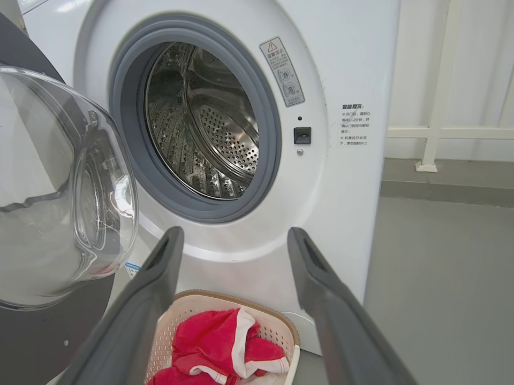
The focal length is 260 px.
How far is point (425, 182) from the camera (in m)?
1.029
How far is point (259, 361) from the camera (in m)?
0.503
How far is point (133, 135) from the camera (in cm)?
54.5
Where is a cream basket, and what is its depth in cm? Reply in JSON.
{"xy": [195, 301], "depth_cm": 60.4}
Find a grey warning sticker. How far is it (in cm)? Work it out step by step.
Position in the image: (273, 49)
Endpoints: (269, 40), (297, 103)
Span in pixels = sqrt((297 - 269)^2 + (103 - 40)^2) = 69 px
Physical span: about 8.3 cm
Depth = focal length * physical span / span in pixels = 260 * 8.3 / 69 = 31.3 cm
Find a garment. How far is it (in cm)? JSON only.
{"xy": [221, 354], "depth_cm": 49.3}
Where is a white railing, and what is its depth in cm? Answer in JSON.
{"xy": [433, 132], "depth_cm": 102.5}
